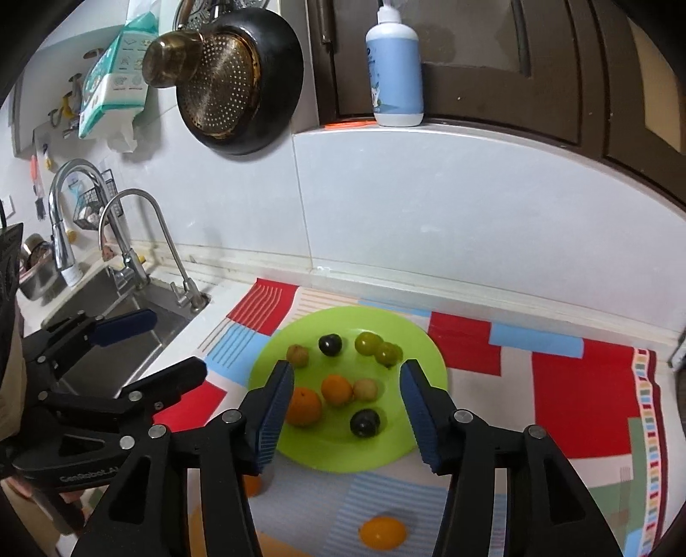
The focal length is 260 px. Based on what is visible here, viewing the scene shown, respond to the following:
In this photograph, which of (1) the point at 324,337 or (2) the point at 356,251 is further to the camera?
(2) the point at 356,251

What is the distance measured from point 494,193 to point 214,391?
399mm

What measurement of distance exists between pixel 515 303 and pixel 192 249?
0.606 m

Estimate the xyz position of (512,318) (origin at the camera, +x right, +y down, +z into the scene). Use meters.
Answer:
(0.220, 0.031, 0.301)

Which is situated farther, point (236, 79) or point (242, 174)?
point (242, 174)

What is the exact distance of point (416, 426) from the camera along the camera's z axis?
0.289ft

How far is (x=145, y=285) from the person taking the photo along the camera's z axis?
536mm

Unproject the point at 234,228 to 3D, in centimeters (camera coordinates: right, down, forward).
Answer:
(-19.6, -11.6, 42.0)

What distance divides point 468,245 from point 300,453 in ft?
0.950

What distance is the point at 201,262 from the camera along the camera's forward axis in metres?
0.496

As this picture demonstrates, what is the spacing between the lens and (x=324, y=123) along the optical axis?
317 millimetres

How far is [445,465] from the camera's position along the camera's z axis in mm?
62

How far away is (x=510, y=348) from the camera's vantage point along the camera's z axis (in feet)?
0.965

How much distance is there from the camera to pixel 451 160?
0.777 feet

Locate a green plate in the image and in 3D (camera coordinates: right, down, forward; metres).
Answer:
(343, 450), at (-0.003, 0.144, 0.215)

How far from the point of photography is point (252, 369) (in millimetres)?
287

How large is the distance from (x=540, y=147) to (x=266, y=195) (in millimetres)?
364

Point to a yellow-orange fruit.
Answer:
(383, 532)

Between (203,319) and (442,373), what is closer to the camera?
(442,373)
